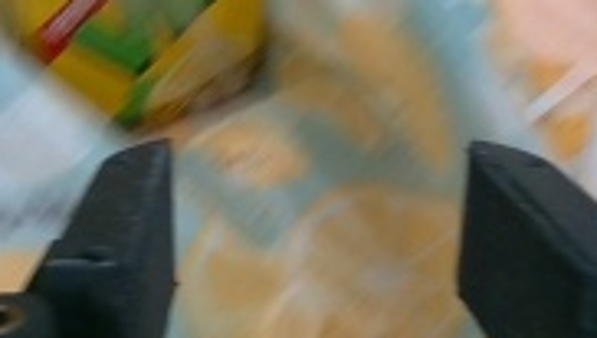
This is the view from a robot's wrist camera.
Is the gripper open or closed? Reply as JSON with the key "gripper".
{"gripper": "open"}
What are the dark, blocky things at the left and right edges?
They are the two fingers of the gripper.
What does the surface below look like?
It is a pale blue surface with a yellow-orange pattern that looks like citrus slices.
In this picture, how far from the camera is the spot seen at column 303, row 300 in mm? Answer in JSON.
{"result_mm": 191}
